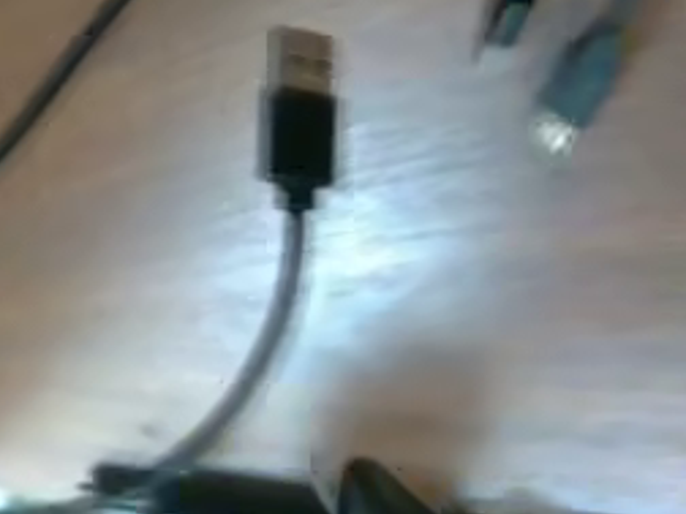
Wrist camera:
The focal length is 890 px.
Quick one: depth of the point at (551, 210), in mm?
302 millimetres.
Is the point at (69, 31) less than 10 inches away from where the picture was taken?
No.
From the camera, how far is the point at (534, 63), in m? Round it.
0.27 metres.
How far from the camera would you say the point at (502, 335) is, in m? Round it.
0.35 metres.
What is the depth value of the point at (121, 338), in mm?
502 millimetres.
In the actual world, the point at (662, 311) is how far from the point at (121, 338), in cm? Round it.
30 centimetres.
